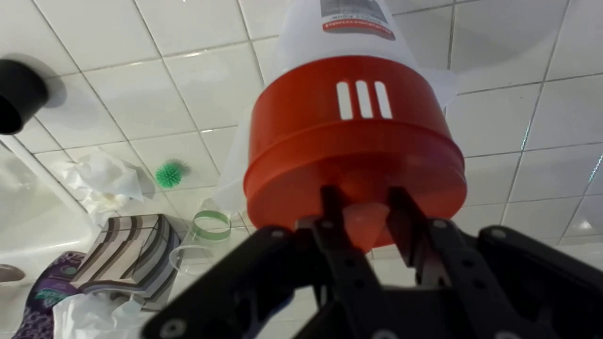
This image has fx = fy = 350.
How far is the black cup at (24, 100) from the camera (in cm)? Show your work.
Actual size ≈ 7.8 cm
Endpoints: (24, 64), (24, 125)
Size in the image = 125 - 64 = 61 px
Distance from the camera = focal length * actual size / size in the image = 350 * 7.8 / 61 = 44.8 cm
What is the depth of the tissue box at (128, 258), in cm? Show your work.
Actual size ≈ 13.4 cm
Endpoints: (120, 292), (139, 215)
Size in the image = sqrt((139 - 120)^2 + (292 - 215)^2) = 79 px
Distance from the camera = focal length * actual size / size in the image = 350 * 13.4 / 79 = 59.4 cm
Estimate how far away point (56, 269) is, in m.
0.695
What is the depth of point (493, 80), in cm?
41.8
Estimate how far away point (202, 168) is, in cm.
54.3
